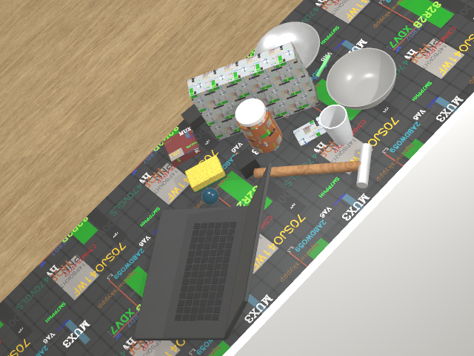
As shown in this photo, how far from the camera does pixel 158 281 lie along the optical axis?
10.387 feet

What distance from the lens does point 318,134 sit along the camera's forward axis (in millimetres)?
3247

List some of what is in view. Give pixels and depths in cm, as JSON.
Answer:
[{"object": "sponge", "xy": [205, 173], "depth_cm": 327.0}, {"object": "bowl", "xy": [361, 78], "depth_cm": 328.6}]

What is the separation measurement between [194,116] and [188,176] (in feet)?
0.609

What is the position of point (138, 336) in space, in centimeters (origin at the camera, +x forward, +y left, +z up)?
(310.1, 23.1, -37.2)

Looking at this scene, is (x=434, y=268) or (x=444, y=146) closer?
(x=444, y=146)

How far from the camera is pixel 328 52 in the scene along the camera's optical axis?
11.086 ft

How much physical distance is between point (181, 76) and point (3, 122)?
2.197 ft

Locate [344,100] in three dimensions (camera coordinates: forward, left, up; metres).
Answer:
(3.253, -0.266, 0.191)

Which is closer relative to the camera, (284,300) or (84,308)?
(284,300)

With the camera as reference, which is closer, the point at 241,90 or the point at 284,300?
the point at 284,300

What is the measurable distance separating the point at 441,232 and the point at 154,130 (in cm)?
149.5

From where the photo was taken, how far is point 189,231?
321.4cm

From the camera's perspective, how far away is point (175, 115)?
4.305 meters

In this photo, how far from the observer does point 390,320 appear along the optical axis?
10.100 feet

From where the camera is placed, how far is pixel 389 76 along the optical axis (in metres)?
3.241

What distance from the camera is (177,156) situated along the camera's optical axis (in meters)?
3.338

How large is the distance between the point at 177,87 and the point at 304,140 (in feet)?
3.916
